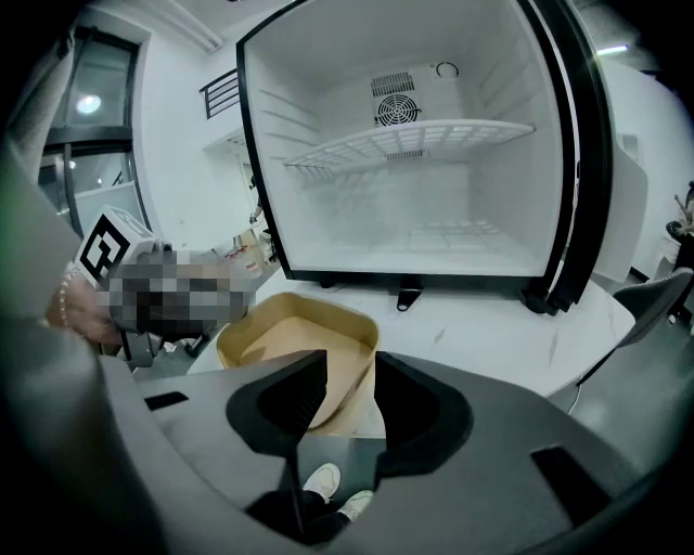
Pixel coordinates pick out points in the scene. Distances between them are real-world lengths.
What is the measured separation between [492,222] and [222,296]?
44.7 cm

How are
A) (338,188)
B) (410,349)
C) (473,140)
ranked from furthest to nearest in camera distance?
(338,188) → (473,140) → (410,349)

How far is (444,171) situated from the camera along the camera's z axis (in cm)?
28.3

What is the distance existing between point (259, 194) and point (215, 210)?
327.1 cm

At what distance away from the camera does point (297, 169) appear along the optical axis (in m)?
0.26

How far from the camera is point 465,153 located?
0.25 metres

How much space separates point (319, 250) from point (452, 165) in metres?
0.33

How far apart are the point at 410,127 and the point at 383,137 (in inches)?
2.05

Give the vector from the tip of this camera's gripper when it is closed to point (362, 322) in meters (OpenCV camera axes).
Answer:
(0.020, -0.005, 0.046)

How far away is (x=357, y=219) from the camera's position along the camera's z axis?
0.40 meters

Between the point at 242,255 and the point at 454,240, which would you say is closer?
the point at 454,240

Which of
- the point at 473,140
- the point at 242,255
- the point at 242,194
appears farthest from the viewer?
the point at 242,194

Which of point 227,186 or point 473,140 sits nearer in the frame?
point 473,140

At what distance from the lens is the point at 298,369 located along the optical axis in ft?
0.26

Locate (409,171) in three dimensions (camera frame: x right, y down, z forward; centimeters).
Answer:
(13.1, -21.7, 31.0)

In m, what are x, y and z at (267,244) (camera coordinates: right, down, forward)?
(-1.930, -0.660, 3.621)

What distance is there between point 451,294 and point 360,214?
0.911 ft

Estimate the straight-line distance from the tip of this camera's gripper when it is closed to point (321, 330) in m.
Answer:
0.09

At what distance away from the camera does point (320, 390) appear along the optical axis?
95mm

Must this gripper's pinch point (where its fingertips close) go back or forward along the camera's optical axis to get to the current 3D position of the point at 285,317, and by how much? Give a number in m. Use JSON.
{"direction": "forward", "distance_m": 0.109}

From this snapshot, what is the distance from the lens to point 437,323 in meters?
0.18

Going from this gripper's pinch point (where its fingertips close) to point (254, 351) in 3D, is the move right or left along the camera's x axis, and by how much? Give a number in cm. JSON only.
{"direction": "left", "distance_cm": 10.7}

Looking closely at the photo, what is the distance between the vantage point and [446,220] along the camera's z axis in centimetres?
32.4

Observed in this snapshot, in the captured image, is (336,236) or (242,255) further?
(242,255)

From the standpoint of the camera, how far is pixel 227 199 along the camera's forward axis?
2666 millimetres

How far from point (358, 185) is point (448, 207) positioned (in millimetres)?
211

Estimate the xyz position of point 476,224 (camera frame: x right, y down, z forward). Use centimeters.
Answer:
(26.7, -9.9, 28.5)
